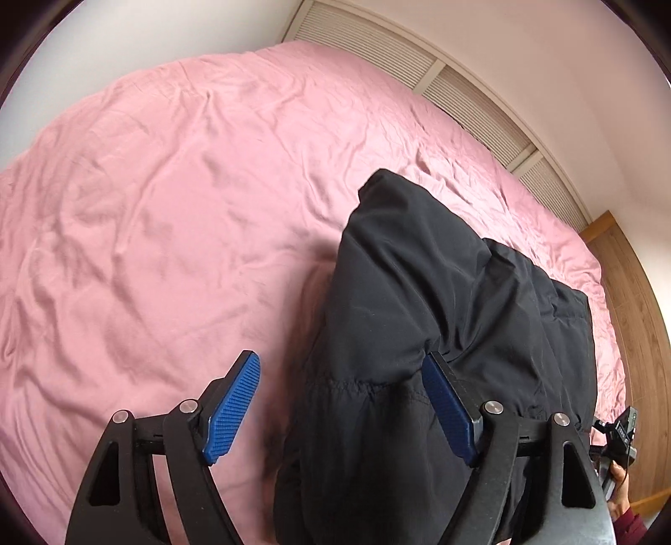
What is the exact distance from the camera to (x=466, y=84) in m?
0.63

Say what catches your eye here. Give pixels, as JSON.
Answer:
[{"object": "black padded jacket", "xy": [440, 319]}, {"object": "pink bedsheet", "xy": [168, 210]}]

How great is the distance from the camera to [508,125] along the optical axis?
2.297 feet
